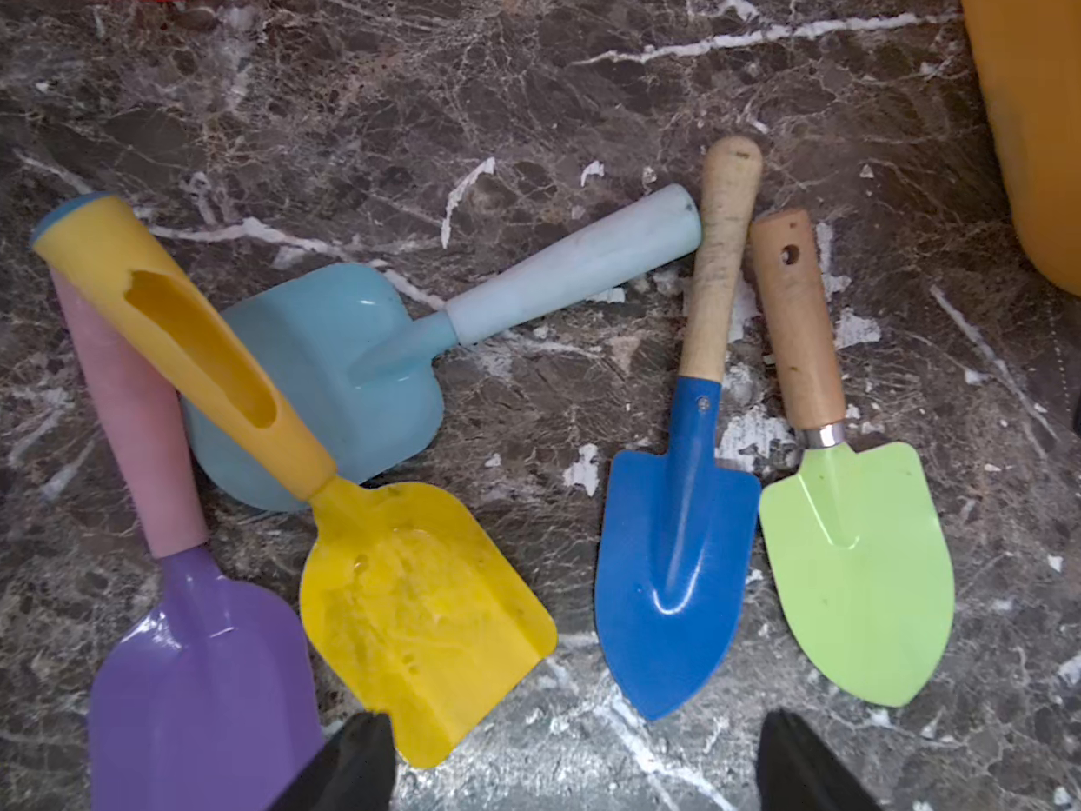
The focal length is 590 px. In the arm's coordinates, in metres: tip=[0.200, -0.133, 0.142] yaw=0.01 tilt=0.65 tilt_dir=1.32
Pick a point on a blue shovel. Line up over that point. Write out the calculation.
Blue shovel: at (677, 538)
Going straight down, the gripper lands at: (509, 611)
Gap right in the image ~ 0.065 m
Gap up in the image ~ 0.024 m
Image right, in the arm's axes = (cos(yaw), sin(yaw)) = (cos(0.01), sin(0.01)) = (1.000, 0.010)
Image up, in the arm's axes = (-sin(yaw), cos(yaw)) = (-0.010, 1.000)
Move = gap right * image right + gap up * image up = 0.065 * (1.000, 0.010) + 0.024 * (-0.010, 1.000) = (0.065, 0.025) m
Target = tip + move = (0.200, -0.133) + (0.065, 0.025) = (0.265, -0.108) m
Length of the move = sqrt(0.065**2 + 0.025**2) = 0.070 m
Lined up already (within 0.02 m)? 0.070 >= 0.02, so no
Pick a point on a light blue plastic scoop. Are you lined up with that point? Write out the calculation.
Light blue plastic scoop: at (329, 332)
Going straight down, the gripper lands at: (509, 611)
Gap right in the image ~ -0.068 m
Gap up in the image ~ 0.097 m
Image right, in the arm's axes = (cos(yaw), sin(yaw)) = (cos(0.01), sin(0.01)) = (1.000, 0.010)
Image up, in the arm's axes = (-sin(yaw), cos(yaw)) = (-0.010, 1.000)
Move = gap right * image right + gap up * image up = -0.068 * (1.000, 0.010) + 0.097 * (-0.010, 1.000) = (-0.069, 0.096) m
Target = tip + move = (0.200, -0.133) + (-0.069, 0.096) = (0.131, -0.037) m
Length of the move = sqrt((-0.069)**2 + 0.096**2) = 0.118 m
Lined up (within 0.02 m)? 0.118 >= 0.02, so no
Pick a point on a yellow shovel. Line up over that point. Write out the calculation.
Yellow shovel: at (428, 625)
Going straight down, the gripper lands at: (509, 611)
Gap right in the image ~ -0.029 m
Gap up in the image ~ -0.005 m
Image right, in the arm's axes = (cos(yaw), sin(yaw)) = (cos(0.01), sin(0.01)) = (1.000, 0.010)
Image up, in the arm's axes = (-sin(yaw), cos(yaw)) = (-0.010, 1.000)
Move = gap right * image right + gap up * image up = -0.029 * (1.000, 0.010) + (-0.005) * (-0.010, 1.000) = (-0.029, -0.005) m
Target = tip + move = (0.200, -0.133) + (-0.029, -0.005) = (0.171, -0.138) m
Length of the move = sqrt((-0.029)**2 + (-0.005)**2) = 0.029 m
Lined up already (within 0.02 m)? 0.029 >= 0.02, so no
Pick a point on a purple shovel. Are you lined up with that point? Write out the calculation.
Purple shovel: at (202, 694)
Going straight down, the gripper lands at: (509, 611)
Gap right in the image ~ -0.102 m
Gap up in the image ~ -0.021 m
Image right, in the arm's axes = (cos(yaw), sin(yaw)) = (cos(0.01), sin(0.01)) = (1.000, 0.010)
Image up, in the arm's axes = (-sin(yaw), cos(yaw)) = (-0.010, 1.000)
Move = gap right * image right + gap up * image up = -0.102 * (1.000, 0.010) + (-0.021) * (-0.010, 1.000) = (-0.102, -0.022) m
Target = tip + move = (0.200, -0.133) + (-0.102, -0.022) = (0.098, -0.155) m
Length of the move = sqrt((-0.102)**2 + (-0.022)**2) = 0.104 m
Lined up (within 0.02 m)? 0.104 >= 0.02, so no
